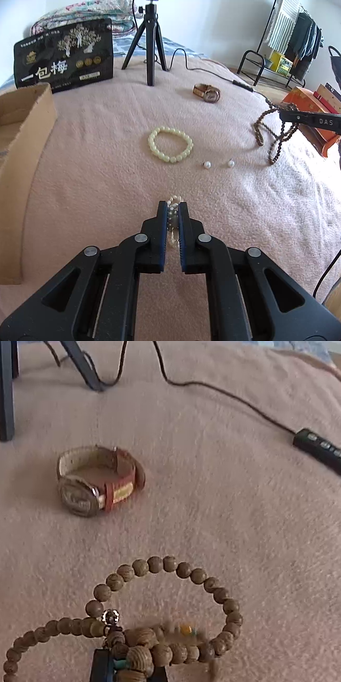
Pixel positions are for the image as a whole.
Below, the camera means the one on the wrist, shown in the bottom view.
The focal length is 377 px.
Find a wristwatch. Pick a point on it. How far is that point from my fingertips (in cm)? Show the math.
Where the fingertips would meet: pixel (123, 666), depth ≈ 12.9 cm
Wristwatch: pixel (97, 484), depth ≈ 26.0 cm
Ahead = object depth - fingertip depth = 26.0 - 12.9 = 13.1 cm
Right of the fingertips ≈ -1.7 cm
Down from the fingertips ≈ -9.1 cm
Distance = √(ahead² + right² + down²) = √(13.1² + (-1.7)² + (-9.1)²) = 16.0 cm
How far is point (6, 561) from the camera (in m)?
0.227
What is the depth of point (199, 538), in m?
0.231
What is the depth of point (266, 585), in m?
0.207
